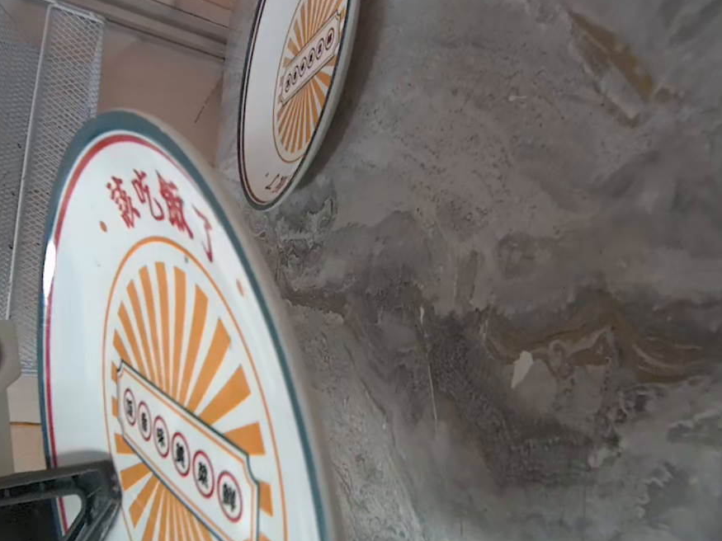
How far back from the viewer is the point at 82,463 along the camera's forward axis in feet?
0.629

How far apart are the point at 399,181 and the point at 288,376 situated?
0.200m

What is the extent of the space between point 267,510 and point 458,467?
11.0cm

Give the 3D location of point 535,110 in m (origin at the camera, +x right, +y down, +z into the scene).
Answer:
(0.060, -0.052, 0.201)

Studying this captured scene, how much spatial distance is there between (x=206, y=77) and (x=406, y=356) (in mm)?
570

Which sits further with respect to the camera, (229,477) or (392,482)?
(392,482)

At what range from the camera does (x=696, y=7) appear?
6.09 inches

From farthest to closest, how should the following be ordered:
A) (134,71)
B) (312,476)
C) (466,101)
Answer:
(134,71) → (466,101) → (312,476)

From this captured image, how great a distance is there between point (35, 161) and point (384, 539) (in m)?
0.466

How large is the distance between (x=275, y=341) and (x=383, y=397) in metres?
0.180

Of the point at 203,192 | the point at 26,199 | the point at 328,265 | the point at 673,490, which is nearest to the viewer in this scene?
the point at 203,192

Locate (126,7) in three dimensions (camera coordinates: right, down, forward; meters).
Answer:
(-0.270, -0.279, 0.643)

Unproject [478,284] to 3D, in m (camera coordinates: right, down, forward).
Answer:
(0.044, 0.006, 0.213)

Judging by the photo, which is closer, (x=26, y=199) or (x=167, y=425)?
(x=167, y=425)

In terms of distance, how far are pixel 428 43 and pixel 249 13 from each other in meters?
0.370

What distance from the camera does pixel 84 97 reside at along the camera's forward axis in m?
0.537

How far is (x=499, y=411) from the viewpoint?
7.62 inches

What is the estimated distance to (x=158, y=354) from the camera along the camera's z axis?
154 millimetres

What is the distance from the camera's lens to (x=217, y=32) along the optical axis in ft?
2.256

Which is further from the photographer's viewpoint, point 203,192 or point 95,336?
point 95,336

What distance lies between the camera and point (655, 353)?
0.488 feet

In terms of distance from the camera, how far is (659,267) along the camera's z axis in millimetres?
151

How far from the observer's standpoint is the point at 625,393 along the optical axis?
154 mm
